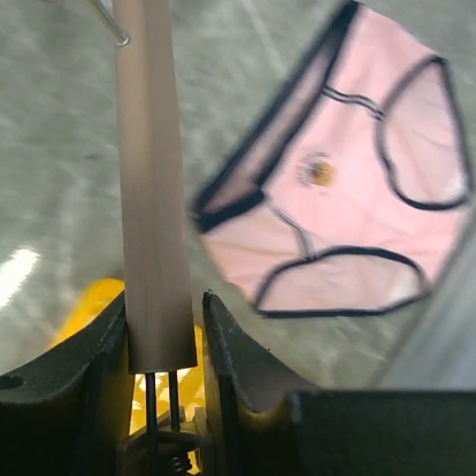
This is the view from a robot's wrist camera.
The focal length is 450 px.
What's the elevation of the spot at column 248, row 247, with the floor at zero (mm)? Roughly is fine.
Its height is 21 mm.
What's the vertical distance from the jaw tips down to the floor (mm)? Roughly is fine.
The drop is 214 mm.
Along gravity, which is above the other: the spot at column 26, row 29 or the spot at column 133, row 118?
It's the spot at column 133, row 118.
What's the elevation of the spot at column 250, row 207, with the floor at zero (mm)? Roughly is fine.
Its height is 38 mm.
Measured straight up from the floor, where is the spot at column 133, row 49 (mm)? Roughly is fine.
Its height is 232 mm.
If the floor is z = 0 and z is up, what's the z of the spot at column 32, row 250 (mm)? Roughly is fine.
It's 0 mm up.
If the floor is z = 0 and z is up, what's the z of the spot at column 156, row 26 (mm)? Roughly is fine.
Its height is 228 mm.
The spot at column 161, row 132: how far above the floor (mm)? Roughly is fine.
It's 236 mm up.
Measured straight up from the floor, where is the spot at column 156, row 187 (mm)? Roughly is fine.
It's 240 mm up.
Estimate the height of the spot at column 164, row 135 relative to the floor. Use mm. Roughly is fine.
It's 236 mm up.
